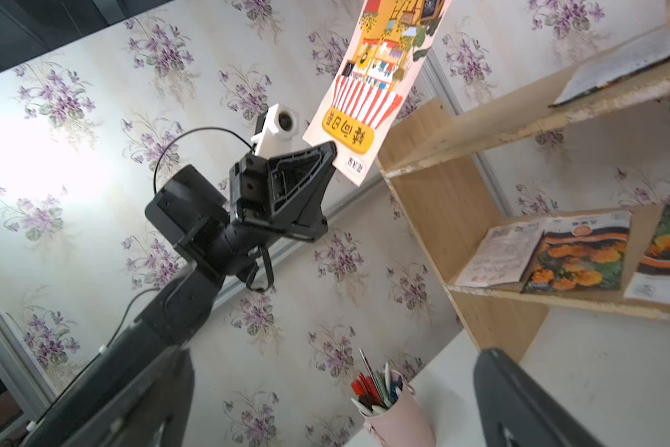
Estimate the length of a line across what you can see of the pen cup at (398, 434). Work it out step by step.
Physical span ≈ 8.5 cm
Edge pixels: (381, 446), (424, 417)
Span in the image = √((424 − 381)² + (446 − 417)²) = 52 px
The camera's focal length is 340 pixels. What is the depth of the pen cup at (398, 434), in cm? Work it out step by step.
Depth = focal length × physical span ÷ span in the image = 340 × 8.5 ÷ 52 = 55.6 cm
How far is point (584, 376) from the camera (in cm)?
54.4
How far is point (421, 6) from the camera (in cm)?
28.8
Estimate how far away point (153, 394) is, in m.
0.078
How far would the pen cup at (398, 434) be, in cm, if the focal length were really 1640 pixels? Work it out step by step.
Depth = focal length × physical span ÷ span in the image = 1640 × 8.5 ÷ 52 = 268.1 cm
